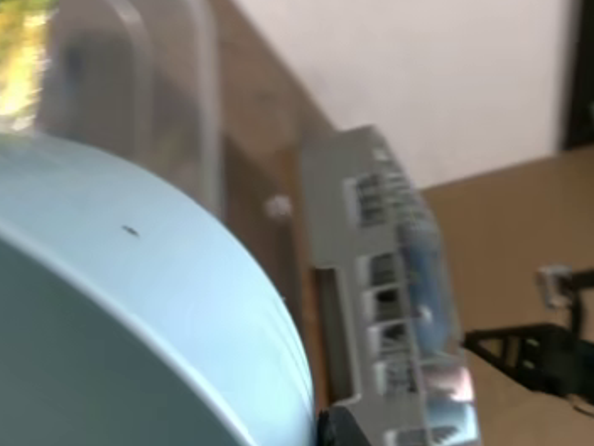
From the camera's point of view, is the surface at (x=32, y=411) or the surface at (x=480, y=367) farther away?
The surface at (x=480, y=367).
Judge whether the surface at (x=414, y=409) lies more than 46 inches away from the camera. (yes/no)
No.
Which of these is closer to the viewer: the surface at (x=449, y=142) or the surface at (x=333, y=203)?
The surface at (x=333, y=203).
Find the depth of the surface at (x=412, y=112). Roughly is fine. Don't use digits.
Thirty-six inches.
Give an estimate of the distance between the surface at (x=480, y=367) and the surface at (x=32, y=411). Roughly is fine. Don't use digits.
Forty-two inches.
